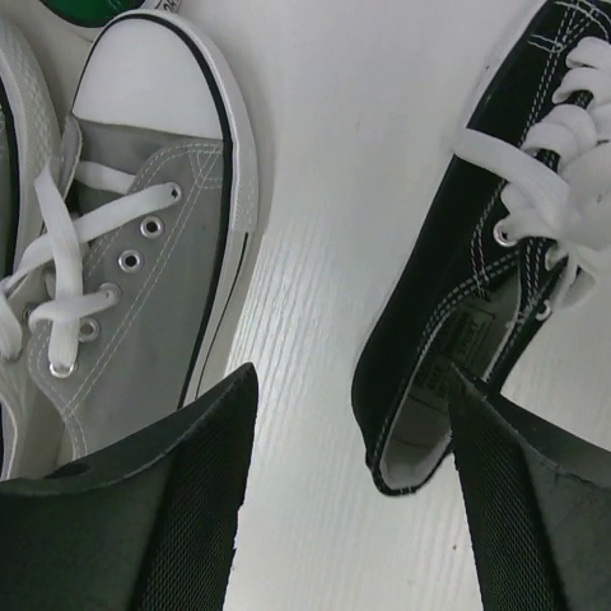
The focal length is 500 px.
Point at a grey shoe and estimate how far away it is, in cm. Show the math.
Pixel: (111, 311)
Edge pixels: (44, 236), (238, 277)
Size in the image = √((238 - 44)² + (277 - 236)²) = 198 px
Real size ≈ 8.2 cm
Depth = focal length × real size / size in the image = 500 × 8.2 / 198 = 20.7 cm
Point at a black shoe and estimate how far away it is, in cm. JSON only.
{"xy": [521, 229], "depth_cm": 16.3}
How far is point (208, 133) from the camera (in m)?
0.217
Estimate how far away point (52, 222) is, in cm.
18.8
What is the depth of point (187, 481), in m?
0.087
